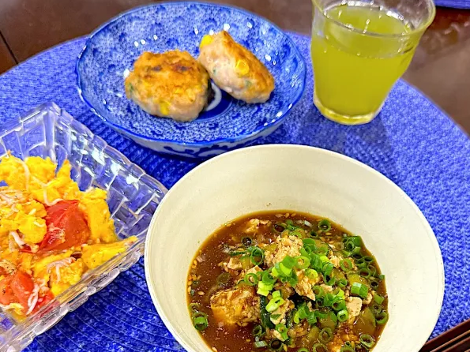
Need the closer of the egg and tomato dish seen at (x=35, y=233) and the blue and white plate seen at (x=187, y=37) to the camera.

The egg and tomato dish

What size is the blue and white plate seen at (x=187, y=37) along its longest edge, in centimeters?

Approximately 15.7cm

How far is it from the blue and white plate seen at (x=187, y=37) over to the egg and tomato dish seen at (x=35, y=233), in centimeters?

Approximately 21.1cm

